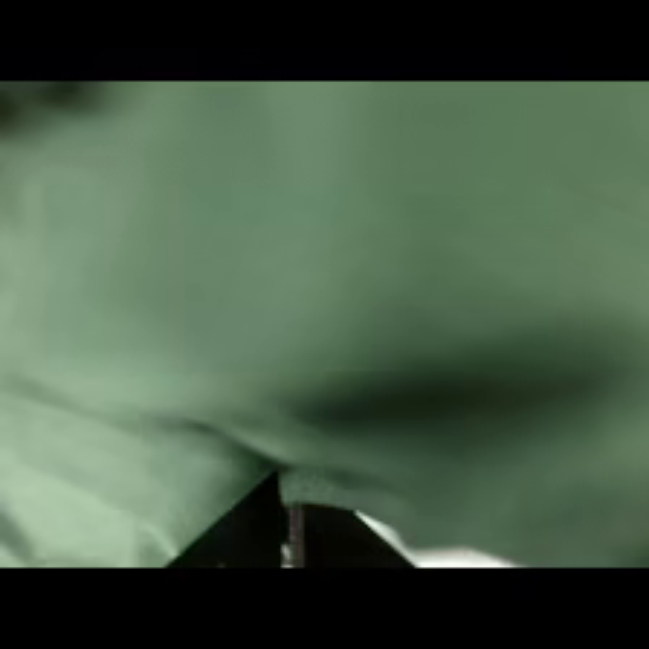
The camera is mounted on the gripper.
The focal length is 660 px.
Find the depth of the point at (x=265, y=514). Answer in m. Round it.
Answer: 0.16 metres
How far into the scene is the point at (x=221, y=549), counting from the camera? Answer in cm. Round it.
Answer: 14 centimetres
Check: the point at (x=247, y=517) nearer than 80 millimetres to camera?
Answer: No
